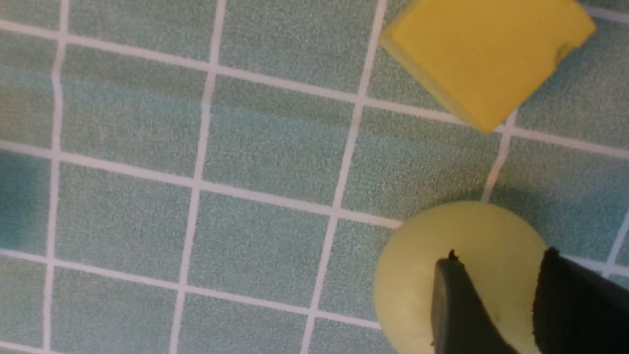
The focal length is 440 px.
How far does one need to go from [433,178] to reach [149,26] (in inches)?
4.08

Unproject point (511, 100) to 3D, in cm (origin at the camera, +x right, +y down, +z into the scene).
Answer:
(4.8, -2.0, 10.9)

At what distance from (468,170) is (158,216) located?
0.107m

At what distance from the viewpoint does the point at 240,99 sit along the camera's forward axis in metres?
0.145

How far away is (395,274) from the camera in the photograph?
0.425 feet

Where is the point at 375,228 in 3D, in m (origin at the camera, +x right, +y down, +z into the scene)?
(0.021, 0.016, 0.155)

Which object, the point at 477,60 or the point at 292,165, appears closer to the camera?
the point at 477,60

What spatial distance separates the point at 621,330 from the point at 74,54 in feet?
0.531

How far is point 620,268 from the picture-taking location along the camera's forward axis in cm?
15.7

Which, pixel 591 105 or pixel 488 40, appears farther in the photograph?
pixel 591 105

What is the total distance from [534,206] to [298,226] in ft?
0.264

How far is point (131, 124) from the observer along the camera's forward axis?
14.7cm

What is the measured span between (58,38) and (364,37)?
0.096 meters

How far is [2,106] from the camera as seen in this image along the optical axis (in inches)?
5.79

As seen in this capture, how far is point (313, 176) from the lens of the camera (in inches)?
5.93

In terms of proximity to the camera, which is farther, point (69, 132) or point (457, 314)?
point (69, 132)

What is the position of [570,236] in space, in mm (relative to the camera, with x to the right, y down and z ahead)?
(88, 19, 154)

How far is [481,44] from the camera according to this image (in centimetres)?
10.6

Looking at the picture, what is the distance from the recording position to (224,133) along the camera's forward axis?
0.148 m

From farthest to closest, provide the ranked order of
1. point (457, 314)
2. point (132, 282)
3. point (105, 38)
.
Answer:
point (132, 282) → point (105, 38) → point (457, 314)

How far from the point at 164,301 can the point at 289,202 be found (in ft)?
0.198

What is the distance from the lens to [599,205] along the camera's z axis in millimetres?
151

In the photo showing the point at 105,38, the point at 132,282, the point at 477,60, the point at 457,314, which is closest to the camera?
the point at 457,314
